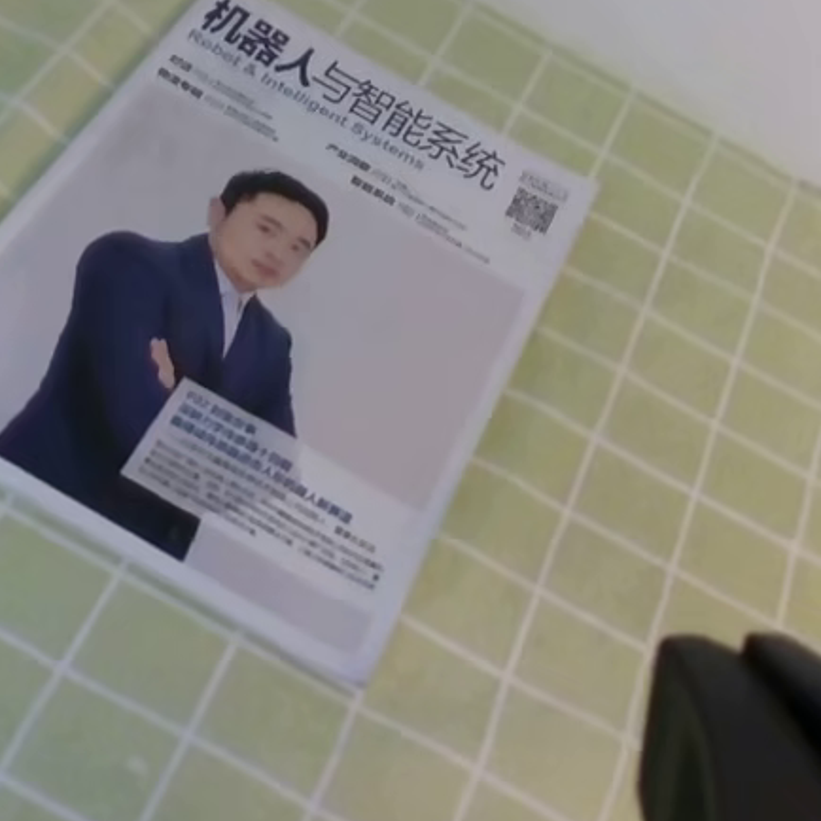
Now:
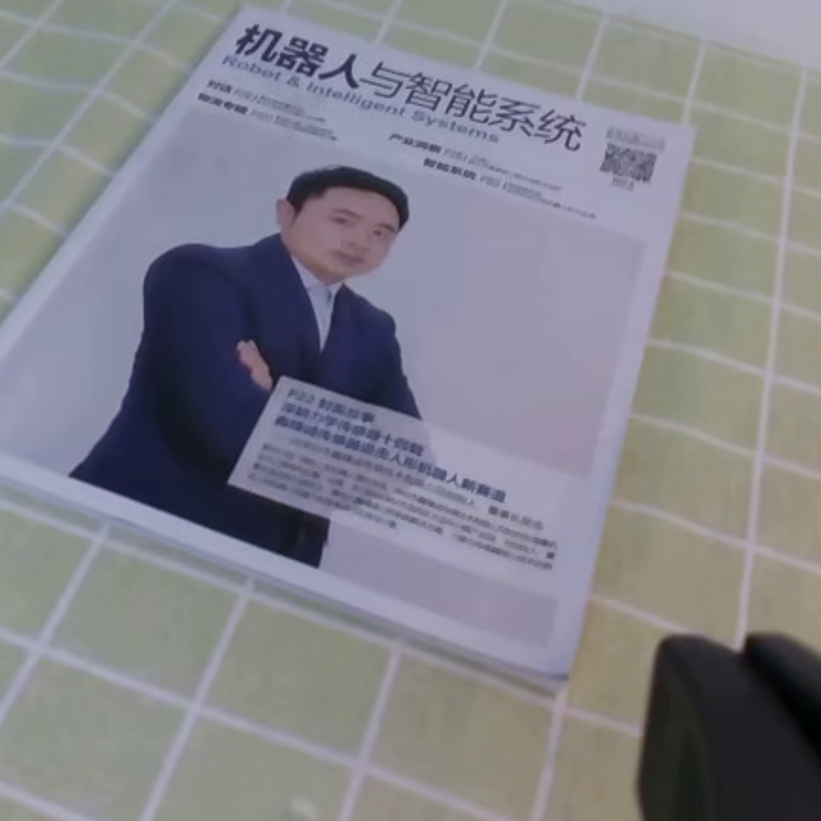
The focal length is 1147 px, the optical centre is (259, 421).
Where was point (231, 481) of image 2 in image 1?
[124, 472]
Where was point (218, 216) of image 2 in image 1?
[157, 205]
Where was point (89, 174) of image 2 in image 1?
[45, 139]
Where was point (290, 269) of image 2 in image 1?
[210, 272]
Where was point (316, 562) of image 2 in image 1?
[182, 556]
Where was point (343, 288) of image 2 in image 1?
[253, 299]
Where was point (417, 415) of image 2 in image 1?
[293, 433]
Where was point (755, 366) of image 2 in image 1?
[586, 428]
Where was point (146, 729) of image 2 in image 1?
[18, 682]
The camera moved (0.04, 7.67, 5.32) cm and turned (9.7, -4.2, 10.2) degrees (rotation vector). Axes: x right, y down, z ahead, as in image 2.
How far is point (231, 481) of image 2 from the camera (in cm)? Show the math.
In image 1: (124, 472)
Lens distortion: small
With the camera's turn undone = (124, 472) rotated by (-9.7, 4.2, -10.2) degrees = (235, 684)
Shift in y = 684 - 481 = 203 px
Pixels from centre = 684 - 421 = 263 px
Depth = (focal length · move down - pixels from centre · move ahead) / shift = (1147 · 7.67 - 263 · 5.32) / 203 = (8797.49 - 1399.16) / 203 = 7398.33 / 203 = 36.4 cm
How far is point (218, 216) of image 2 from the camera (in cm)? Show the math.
In image 1: (157, 205)
Lens distortion: small
With the camera's turn undone = (157, 205) rotated by (-9.7, 4.2, -10.2) degrees = (223, 415)
Shift in y = 415 - 216 = 199 px
Pixels from centre = 415 - 421 = -6 px
Depth = (focal length · move down - pixels from centre · move ahead) / shift = (1147 · 7.67 - (-6) · 5.32) / 199 = (8797.49 - (-31.92)) / 199 = 8829.41 / 199 = 44.4 cm
